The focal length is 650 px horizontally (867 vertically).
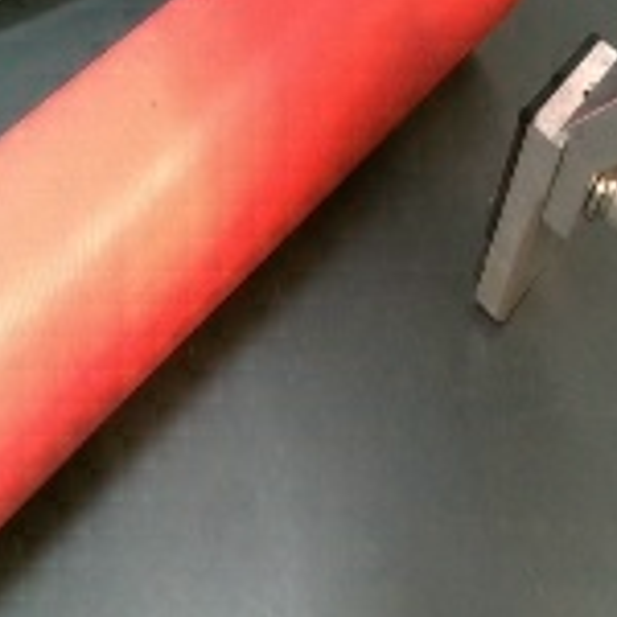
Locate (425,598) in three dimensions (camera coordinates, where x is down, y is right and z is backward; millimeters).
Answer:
(36, 20, -111)

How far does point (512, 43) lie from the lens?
0.162 metres

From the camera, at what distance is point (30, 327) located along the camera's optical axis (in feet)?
0.339

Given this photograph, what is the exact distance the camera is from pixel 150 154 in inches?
4.42

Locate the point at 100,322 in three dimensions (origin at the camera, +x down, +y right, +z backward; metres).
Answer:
(0.002, -0.035, -0.107)

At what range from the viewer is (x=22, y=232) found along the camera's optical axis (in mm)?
107

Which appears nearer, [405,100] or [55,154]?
[55,154]

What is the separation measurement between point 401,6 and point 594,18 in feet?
0.221

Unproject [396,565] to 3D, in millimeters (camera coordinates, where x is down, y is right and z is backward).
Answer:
(33, 15, -114)

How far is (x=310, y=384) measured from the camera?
5.09 inches

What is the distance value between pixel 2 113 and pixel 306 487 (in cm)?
11.6

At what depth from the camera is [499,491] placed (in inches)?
4.60

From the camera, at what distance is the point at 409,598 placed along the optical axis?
111 mm

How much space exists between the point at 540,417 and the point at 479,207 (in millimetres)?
39

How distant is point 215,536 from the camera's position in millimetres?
119

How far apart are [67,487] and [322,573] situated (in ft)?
0.167

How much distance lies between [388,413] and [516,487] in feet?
0.082

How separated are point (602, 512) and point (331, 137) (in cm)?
7.1

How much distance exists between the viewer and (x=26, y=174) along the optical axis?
0.111 m
